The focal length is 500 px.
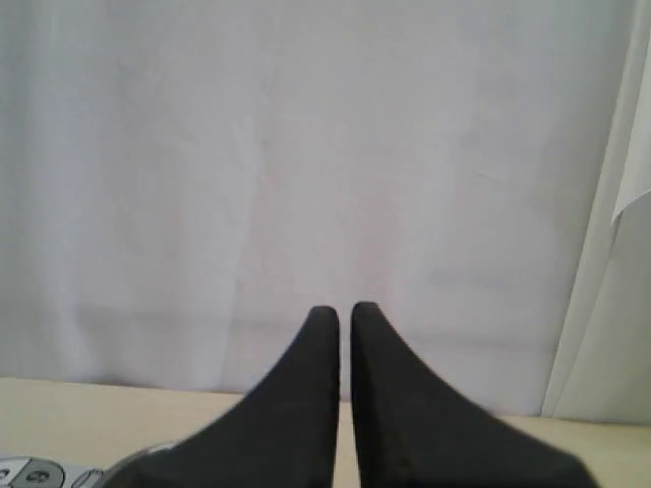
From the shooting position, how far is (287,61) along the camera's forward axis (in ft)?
2.158

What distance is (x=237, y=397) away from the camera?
729mm

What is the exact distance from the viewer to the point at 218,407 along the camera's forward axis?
0.697m

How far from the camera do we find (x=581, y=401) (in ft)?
2.389

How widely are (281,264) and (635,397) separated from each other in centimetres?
54.2

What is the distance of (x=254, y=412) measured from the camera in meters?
0.071

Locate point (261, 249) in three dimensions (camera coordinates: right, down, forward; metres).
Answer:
(-0.088, 0.037, 0.703)

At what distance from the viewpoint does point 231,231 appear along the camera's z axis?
2.294 ft

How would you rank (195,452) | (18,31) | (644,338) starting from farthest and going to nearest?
(644,338) > (18,31) > (195,452)

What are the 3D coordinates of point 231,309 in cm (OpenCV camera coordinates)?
(-13.3, 12.3, 71.9)

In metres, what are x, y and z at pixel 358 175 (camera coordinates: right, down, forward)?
(0.047, -0.066, 0.684)

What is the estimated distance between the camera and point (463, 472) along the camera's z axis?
2.03 inches

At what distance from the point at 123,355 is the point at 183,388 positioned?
0.326 feet

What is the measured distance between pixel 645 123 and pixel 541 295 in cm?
25.7

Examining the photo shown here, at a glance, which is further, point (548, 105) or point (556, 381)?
point (556, 381)

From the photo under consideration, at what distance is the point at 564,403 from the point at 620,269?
0.683ft

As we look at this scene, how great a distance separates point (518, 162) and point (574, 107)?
0.325 feet

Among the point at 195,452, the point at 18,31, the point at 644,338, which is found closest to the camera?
the point at 195,452

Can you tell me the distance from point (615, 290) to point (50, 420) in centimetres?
76.1

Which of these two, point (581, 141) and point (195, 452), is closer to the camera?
point (195, 452)

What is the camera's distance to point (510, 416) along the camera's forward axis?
28.90 inches

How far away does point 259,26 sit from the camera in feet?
2.134
